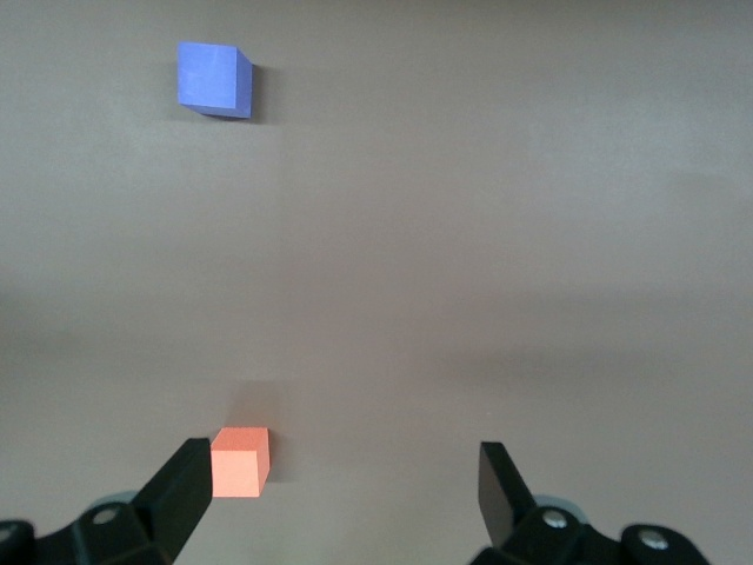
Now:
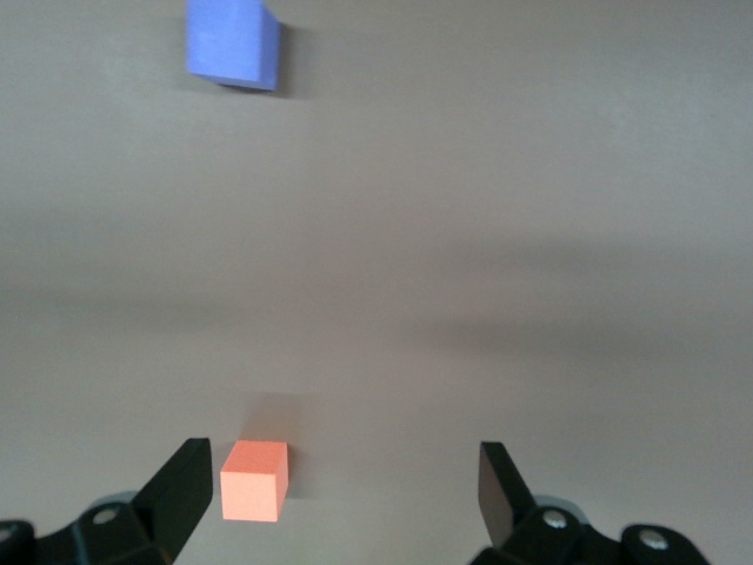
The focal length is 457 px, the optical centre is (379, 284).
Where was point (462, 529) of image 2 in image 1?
[431, 506]
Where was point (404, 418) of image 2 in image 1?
[372, 400]
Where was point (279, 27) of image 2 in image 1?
[252, 67]
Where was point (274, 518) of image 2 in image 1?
[256, 494]
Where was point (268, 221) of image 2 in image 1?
[247, 228]
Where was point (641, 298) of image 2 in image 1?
[569, 282]
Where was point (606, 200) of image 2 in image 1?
[531, 200]
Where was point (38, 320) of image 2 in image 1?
[42, 323]
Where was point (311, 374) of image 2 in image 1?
[287, 363]
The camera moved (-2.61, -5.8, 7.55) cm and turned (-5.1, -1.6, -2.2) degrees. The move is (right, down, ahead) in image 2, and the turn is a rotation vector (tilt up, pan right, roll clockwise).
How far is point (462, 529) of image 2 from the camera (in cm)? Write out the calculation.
In image 1: (431, 506)
Lens distortion: small
Without the rotation = (431, 506) rotated by (5.1, 1.6, 2.2) degrees = (434, 460)
Parallax in y = 460 - 529 = -69 px
Pixels from centre = 460 - 284 = 176 px
Depth = (focal length * move down - pixels from centre * move ahead) / parallax = (457 * (-5.8) - 176 * 7.55) / (-69) = (-2650.6 - 1328.8) / (-69) = -3979.4 / (-69) = 57.7 cm
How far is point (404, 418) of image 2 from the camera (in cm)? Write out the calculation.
In image 1: (372, 400)
Lens distortion: small
Without the rotation = (372, 400) rotated by (5.1, 1.6, 2.2) degrees = (381, 357)
Parallax in y = 357 - 418 = -61 px
Pixels from centre = 357 - 284 = 73 px
Depth = (focal length * move down - pixels from centre * move ahead) / parallax = (457 * (-5.8) - 73 * 7.55) / (-61) = (-2650.6 - 551.15) / (-61) = -3201.75 / (-61) = 52.5 cm
